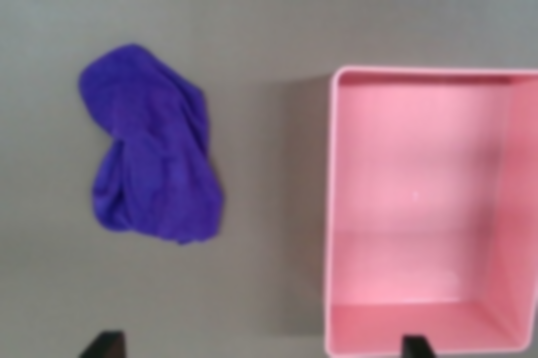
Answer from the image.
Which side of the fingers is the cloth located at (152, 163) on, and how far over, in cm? 15.2 left
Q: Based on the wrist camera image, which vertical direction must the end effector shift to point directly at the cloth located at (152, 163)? up
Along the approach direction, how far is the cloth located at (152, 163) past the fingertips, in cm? 37.6
